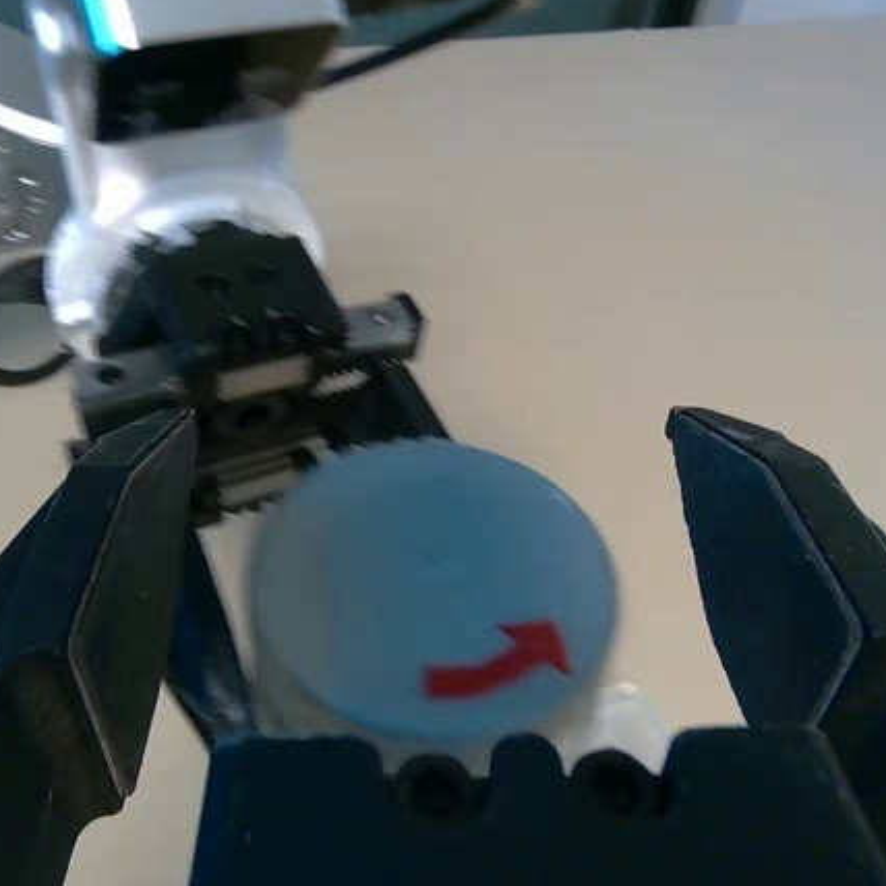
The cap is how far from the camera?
11.1 cm
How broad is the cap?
5.0 cm
